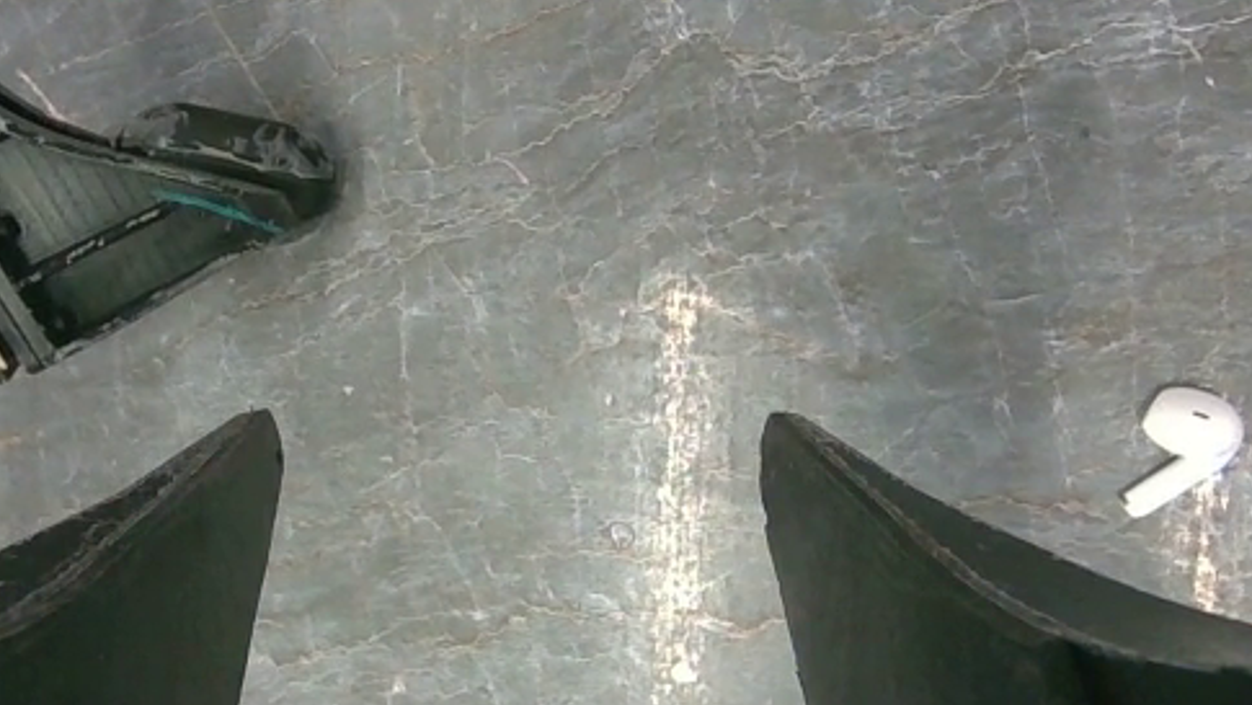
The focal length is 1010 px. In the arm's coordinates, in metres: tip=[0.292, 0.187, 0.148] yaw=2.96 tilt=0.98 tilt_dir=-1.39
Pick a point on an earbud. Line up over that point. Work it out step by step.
Earbud: at (1188, 422)
Spot straight below the gripper: (764, 382)
Offset right in the image ≈ 0.095 m
Offset up in the image ≈ -0.006 m
Image right, in the arm's axes = (cos(yaw), sin(yaw)) = (cos(2.96), sin(2.96)) = (-0.984, 0.181)
Image up, in the arm's axes = (-sin(yaw), cos(yaw)) = (-0.181, -0.984)
Move = offset right * image right + offset up * image up = 0.095 * (-0.984, 0.181) + (-0.006) * (-0.181, -0.984) = (-0.092, 0.023) m
New position = tip + move = (0.292, 0.187) + (-0.092, 0.023) = (0.200, 0.210) m
Length of the move = sqrt((-0.092)^2 + 0.023^2) = 0.095 m
Already lined up (within 0.02 m)? 0.095 >= 0.02, so no
